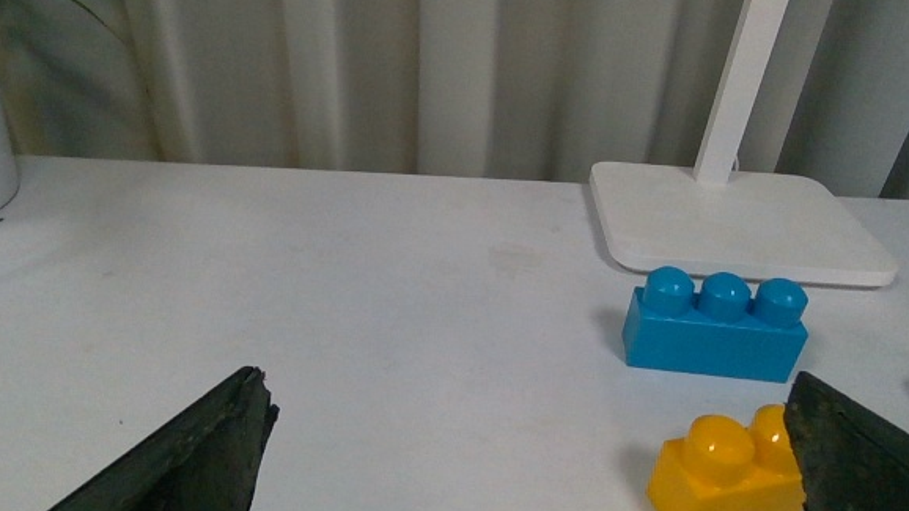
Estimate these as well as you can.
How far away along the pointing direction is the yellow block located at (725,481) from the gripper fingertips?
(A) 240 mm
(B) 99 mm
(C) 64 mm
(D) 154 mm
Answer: (B)
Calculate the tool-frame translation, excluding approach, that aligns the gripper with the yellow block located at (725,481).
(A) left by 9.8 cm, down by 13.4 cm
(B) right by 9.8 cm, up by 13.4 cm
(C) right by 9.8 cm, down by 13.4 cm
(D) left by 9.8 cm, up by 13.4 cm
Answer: (C)
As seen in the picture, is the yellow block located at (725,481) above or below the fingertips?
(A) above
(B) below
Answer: (B)
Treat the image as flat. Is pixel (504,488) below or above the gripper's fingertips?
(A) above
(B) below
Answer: (B)
